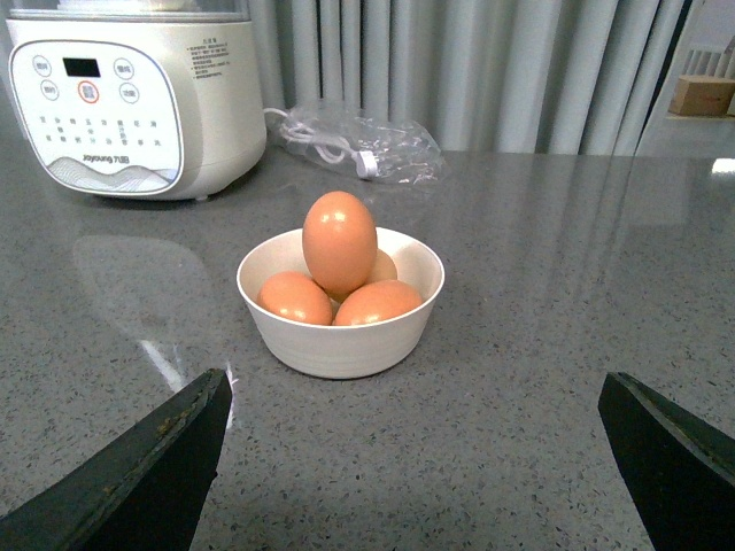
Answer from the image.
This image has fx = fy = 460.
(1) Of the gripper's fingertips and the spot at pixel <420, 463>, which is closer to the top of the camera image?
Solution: The gripper's fingertips.
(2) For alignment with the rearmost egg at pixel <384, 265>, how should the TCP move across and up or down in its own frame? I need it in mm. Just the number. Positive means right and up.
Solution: [1, -66]
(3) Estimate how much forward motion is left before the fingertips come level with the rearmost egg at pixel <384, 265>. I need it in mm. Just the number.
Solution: 178
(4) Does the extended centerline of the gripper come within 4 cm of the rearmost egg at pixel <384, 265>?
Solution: No.
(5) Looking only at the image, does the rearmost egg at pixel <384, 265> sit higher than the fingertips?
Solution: Yes.
